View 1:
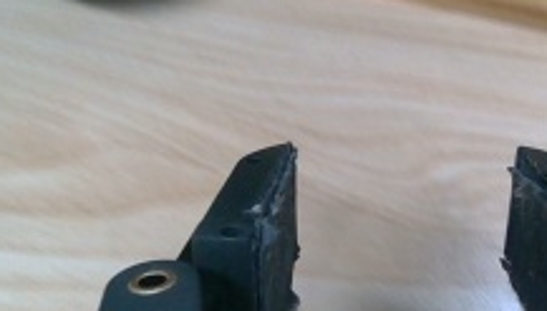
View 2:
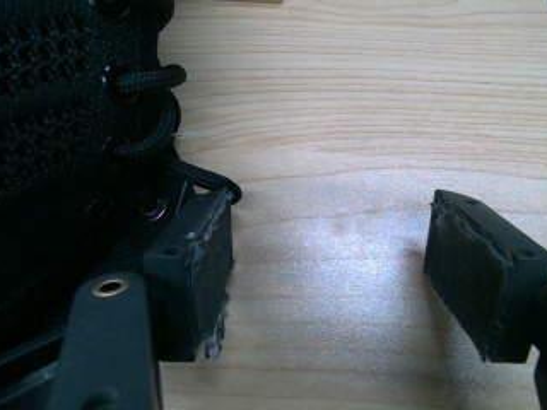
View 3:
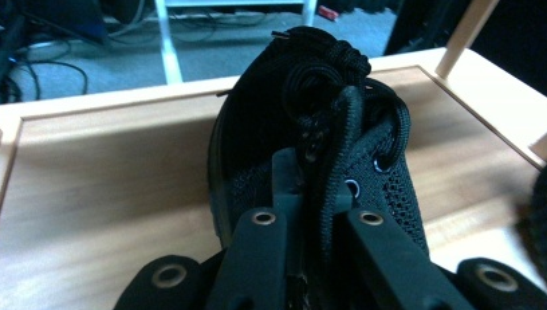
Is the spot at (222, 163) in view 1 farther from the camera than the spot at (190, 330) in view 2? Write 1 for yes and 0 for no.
1
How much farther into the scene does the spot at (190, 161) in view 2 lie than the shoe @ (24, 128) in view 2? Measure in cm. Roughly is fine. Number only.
6
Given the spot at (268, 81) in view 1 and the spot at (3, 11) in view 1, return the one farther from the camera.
spot at (3, 11) in view 1
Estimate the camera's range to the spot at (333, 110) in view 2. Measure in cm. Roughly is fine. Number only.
14
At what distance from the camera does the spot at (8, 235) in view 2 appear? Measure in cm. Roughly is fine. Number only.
8
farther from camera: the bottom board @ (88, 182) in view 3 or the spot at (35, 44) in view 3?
spot at (35, 44) in view 3
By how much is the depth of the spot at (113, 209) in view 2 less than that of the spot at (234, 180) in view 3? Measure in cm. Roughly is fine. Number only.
3
